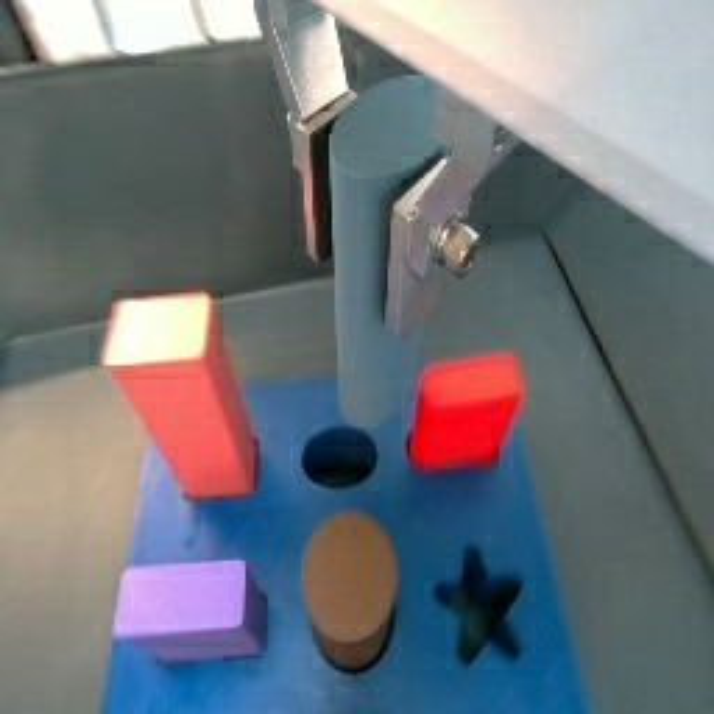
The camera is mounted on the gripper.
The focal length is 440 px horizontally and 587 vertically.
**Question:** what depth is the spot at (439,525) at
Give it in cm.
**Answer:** roughly 24.2 cm

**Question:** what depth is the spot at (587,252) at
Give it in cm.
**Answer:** roughly 37.3 cm

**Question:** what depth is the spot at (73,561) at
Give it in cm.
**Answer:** roughly 28.4 cm

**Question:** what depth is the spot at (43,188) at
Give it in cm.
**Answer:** roughly 31.5 cm

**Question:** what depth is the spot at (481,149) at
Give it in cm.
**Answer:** roughly 10.0 cm

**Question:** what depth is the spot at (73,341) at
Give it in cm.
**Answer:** roughly 36.6 cm

